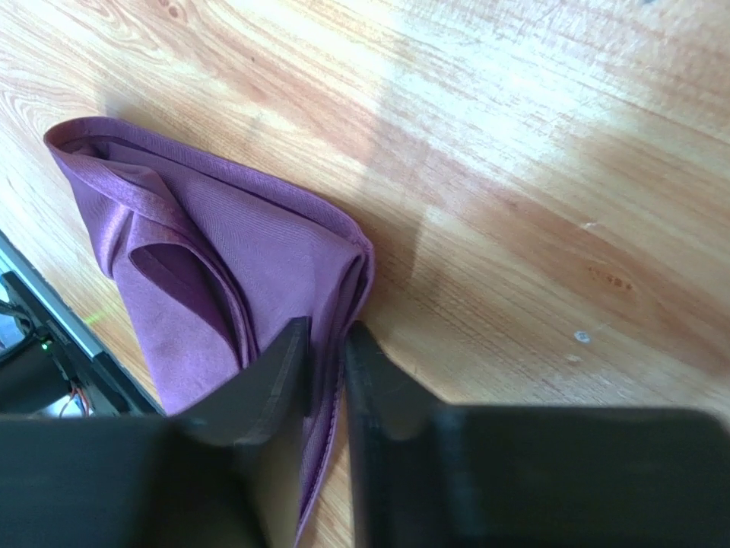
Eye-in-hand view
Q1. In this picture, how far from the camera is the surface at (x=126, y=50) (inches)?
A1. 6.6 inches

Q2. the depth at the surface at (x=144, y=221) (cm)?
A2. 17.3 centimeters

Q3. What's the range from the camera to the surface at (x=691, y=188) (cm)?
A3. 8.6 centimeters

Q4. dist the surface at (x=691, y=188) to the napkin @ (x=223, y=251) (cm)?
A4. 13.4 centimeters

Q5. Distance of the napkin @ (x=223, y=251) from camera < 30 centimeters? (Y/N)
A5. Y

